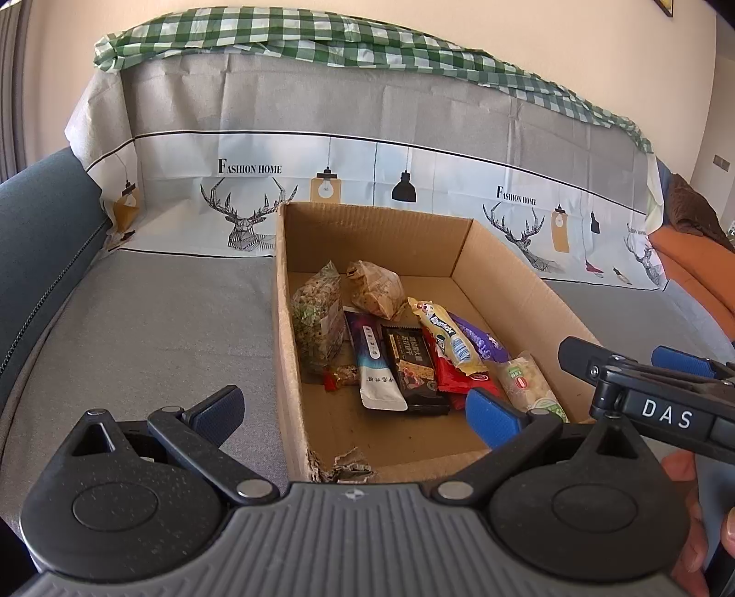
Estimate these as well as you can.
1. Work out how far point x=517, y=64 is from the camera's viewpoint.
665 mm
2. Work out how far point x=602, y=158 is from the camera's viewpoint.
761 mm
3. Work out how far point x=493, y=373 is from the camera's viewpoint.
349 mm
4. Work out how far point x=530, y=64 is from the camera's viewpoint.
671 mm
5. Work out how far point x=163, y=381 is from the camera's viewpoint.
302 mm
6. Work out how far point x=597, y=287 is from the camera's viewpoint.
677 mm
